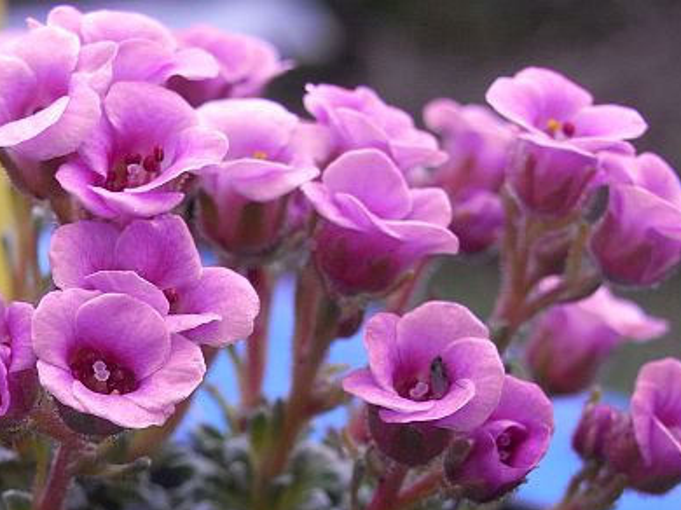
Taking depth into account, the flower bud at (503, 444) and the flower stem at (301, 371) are 3 cm apart.
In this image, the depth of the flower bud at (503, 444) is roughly 16 cm.
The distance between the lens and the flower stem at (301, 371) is 18 cm.
